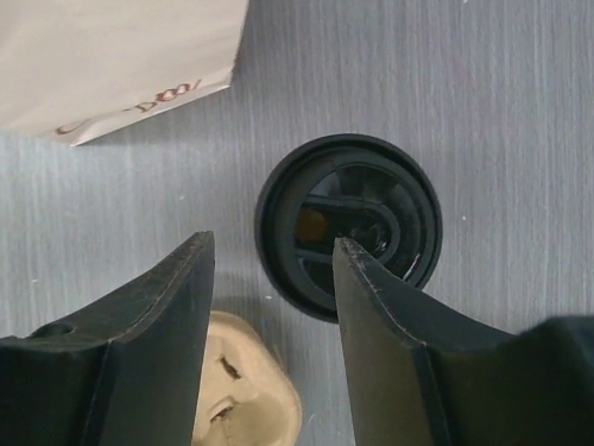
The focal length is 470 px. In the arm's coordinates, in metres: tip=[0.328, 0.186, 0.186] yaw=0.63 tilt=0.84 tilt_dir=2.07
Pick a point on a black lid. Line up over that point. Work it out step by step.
Black lid: pixel (353, 187)
Going straight down, the gripper lands at: (253, 227)
Gap right in the image ≈ 0.043 m
Gap up in the image ≈ 0.018 m
Image right, in the arm's axes = (cos(yaw), sin(yaw)) = (cos(0.63), sin(0.63)) = (0.808, 0.589)
Image up, in the arm's axes = (-sin(yaw), cos(yaw)) = (-0.589, 0.808)
Move = gap right × image right + gap up × image up = 0.043 × (0.808, 0.589) + 0.018 × (-0.589, 0.808) = (0.024, 0.040) m
Goal = tip + move = (0.328, 0.186) + (0.024, 0.040) = (0.352, 0.226) m
Distance to move = √(0.024² + 0.040²) = 0.047 m
Lined up before the move (within 0.02 m)? 0.047 ≥ 0.02, so no
